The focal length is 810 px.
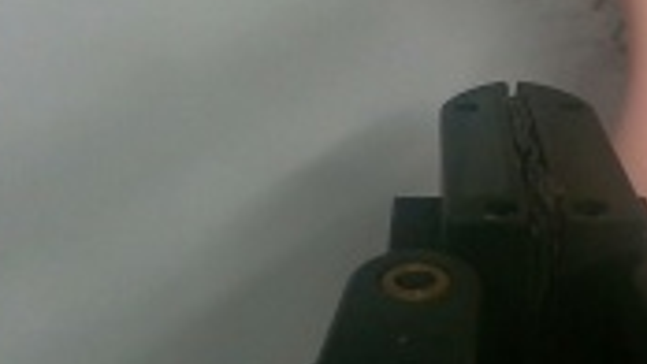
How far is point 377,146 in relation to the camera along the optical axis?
13.6 cm

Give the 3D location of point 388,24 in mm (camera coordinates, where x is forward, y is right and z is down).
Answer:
(140, 12, -28)

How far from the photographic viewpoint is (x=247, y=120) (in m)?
0.142

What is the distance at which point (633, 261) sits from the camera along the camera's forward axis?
0.076 meters

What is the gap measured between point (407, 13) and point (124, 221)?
0.060m

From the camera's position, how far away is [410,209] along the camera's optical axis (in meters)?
0.093

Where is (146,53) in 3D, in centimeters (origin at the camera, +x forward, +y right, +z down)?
(14.8, -3.1, -2.3)

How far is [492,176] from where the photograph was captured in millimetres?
85

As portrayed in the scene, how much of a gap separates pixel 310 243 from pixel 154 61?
0.044 m

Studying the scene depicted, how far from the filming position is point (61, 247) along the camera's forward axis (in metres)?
0.143

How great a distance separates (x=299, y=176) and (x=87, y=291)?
0.039 meters

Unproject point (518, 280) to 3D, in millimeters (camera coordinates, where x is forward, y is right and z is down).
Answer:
(78, 19, 10)

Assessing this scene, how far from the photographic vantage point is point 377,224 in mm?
133

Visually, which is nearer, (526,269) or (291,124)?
(526,269)

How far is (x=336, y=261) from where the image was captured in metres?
0.133

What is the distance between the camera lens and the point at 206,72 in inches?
5.71

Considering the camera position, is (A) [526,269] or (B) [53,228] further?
(B) [53,228]

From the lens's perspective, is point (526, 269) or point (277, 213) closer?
point (526, 269)

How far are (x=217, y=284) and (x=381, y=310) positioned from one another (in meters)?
0.069

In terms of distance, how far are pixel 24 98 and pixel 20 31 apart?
13 millimetres

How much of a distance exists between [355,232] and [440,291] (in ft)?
0.200
